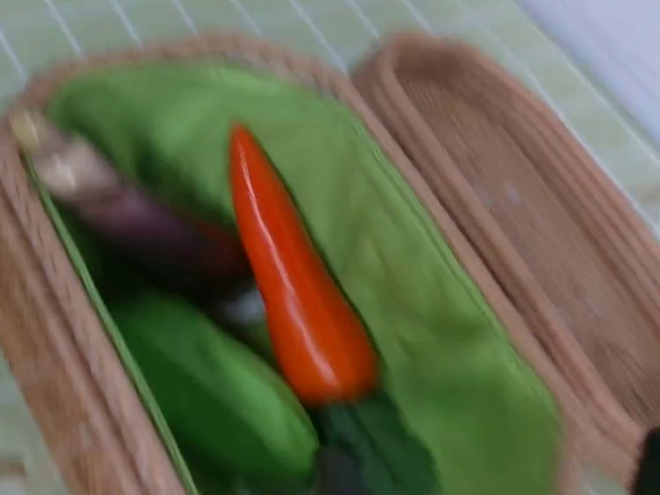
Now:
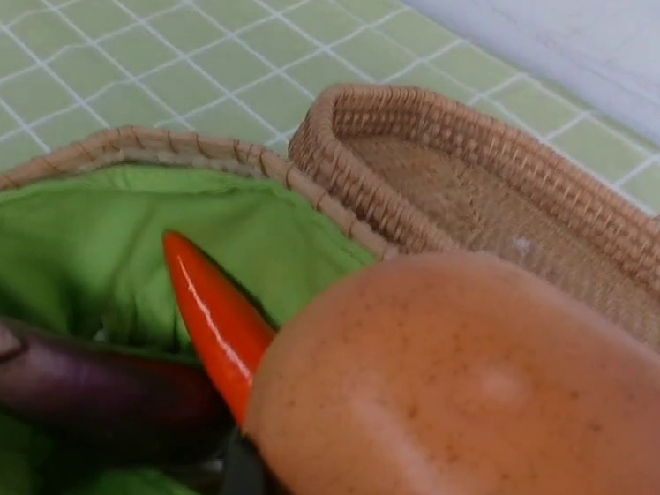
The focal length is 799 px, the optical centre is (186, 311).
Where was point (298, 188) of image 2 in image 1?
[359, 115]
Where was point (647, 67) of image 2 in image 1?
out of view
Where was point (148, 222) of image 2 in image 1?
[221, 112]
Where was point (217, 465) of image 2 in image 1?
[235, 319]
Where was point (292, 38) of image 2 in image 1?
out of view
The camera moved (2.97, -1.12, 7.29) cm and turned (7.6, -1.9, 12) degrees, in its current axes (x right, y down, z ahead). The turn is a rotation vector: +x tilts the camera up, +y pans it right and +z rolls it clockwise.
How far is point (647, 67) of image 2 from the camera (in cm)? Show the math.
In image 1: out of view, so can't triangulate
Estimated depth ≈ 47.0 cm
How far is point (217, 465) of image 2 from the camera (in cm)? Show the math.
In image 1: (235, 319)
Lens distortion: small
Without the rotation = (235, 319) rotated by (-7.6, 1.9, -12) degrees = (274, 412)
Disparity in x = 274 - 217 = 57 px
Pixels from centre = 274 - 186 = 88 px
Depth = (focal length × move right - pixels from centre × move ahead) / disparity = (799 × 2.97 - 88 × 7.29) / 57 = (2373.03 - 641.52) / 57 = 1731.51 / 57 = 30.4 cm
